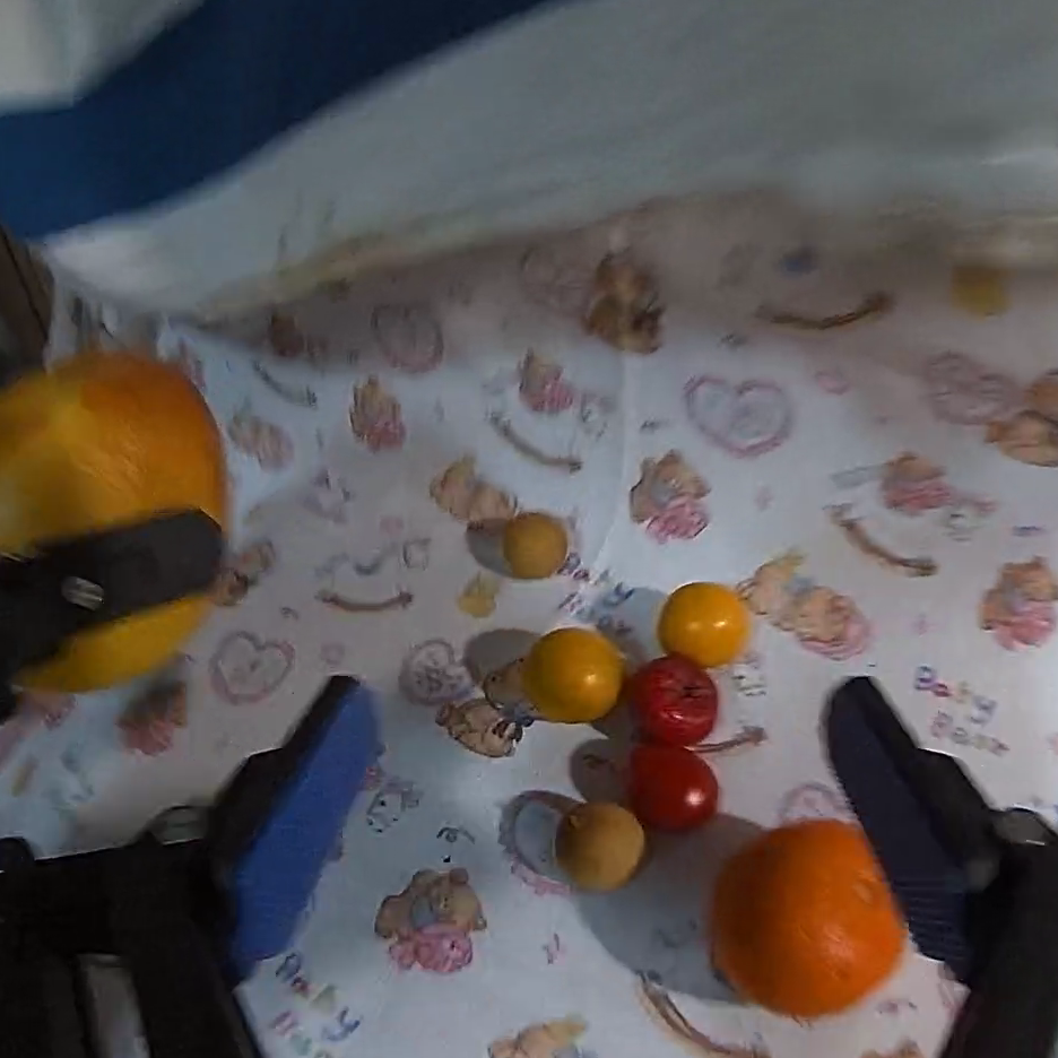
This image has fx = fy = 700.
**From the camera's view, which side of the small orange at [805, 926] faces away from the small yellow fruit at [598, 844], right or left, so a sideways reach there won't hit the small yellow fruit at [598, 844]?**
Right

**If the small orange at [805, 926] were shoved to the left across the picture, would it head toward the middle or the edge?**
The middle

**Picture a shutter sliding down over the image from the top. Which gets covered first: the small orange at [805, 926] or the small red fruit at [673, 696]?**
The small red fruit

